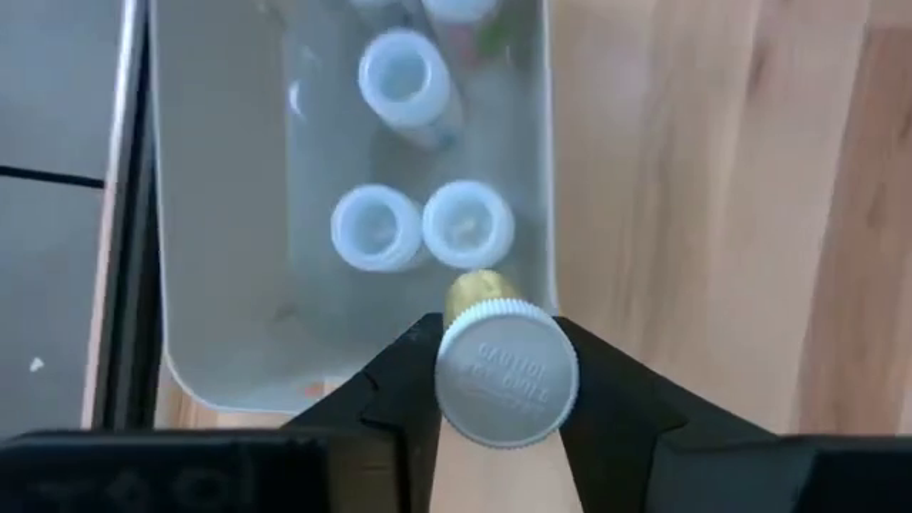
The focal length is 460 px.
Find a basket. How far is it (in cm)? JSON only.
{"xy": [214, 214], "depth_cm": 18.6}
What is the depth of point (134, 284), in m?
0.249
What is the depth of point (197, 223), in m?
0.177
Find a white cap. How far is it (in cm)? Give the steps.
Pixel: (508, 406)
Edges: (507, 299), (507, 448)
Apparent size = 448 - 299 = 149 px
True size ≈ 2.5 cm
Depth = focal length * true size / apparent size = 460 * 2.5 / 149 = 7.7 cm
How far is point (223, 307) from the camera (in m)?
0.188
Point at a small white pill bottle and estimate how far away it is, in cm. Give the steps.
Pixel: (505, 374)
Edges: (436, 359), (577, 359)
Apparent size = 577 - 436 = 141 px
True size ≈ 2.4 cm
Depth = focal length * true size / apparent size = 460 * 2.4 / 141 = 7.8 cm
